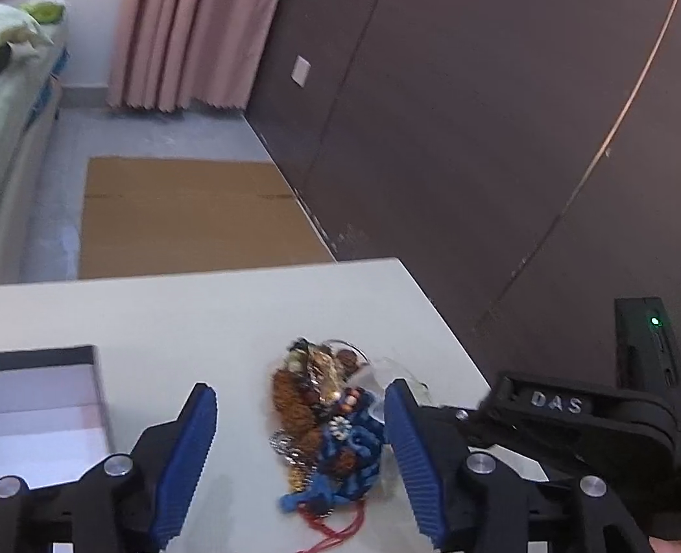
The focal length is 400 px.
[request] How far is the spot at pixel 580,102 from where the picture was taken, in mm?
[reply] Approximately 531 millimeters.
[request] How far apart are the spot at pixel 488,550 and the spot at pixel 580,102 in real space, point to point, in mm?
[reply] ~695 millimeters
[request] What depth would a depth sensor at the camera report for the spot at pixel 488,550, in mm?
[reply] Depth: 54 millimeters.
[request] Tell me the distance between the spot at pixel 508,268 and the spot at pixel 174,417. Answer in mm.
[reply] Somewhere around 637 millimeters.
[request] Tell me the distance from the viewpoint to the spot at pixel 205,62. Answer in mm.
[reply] Looks like 1378 millimeters.
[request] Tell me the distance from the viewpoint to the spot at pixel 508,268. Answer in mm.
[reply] 692 millimeters, roughly.
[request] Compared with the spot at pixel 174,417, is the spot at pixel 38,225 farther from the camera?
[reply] Yes
